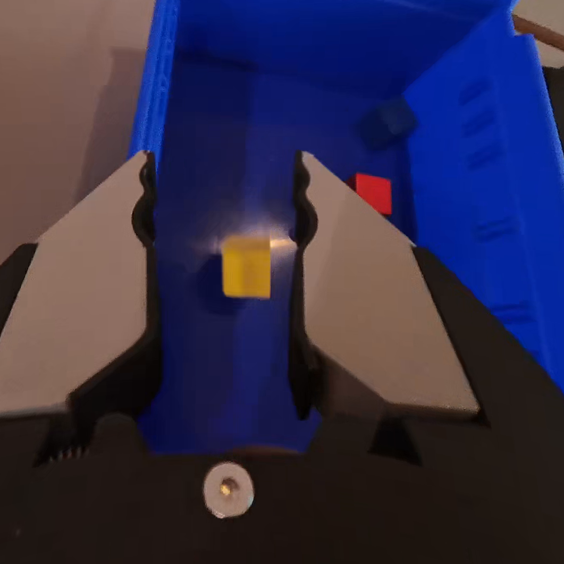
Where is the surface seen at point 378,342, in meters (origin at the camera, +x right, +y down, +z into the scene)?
(0.015, 0.009, 0.078)

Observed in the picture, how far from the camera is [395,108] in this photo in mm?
299

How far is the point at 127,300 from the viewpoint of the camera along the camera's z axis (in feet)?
0.257

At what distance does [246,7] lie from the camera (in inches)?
9.63

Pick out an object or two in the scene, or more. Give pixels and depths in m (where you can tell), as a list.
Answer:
- dark blue cube [386, 121]: 0.295 m
- yellow cube [245, 267]: 0.221 m
- red cube [373, 192]

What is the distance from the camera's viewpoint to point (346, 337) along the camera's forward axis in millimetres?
78

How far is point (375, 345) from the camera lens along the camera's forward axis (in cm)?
7.7

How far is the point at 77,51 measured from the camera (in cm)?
25.4

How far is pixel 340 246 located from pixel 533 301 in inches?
7.28

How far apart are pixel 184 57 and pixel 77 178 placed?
11.9 centimetres

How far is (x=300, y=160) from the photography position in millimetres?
123

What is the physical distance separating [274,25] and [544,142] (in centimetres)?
17.3

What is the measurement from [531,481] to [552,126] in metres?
0.230

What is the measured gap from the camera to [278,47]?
0.915ft

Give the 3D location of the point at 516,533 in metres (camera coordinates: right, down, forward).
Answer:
(0.025, 0.026, 0.057)
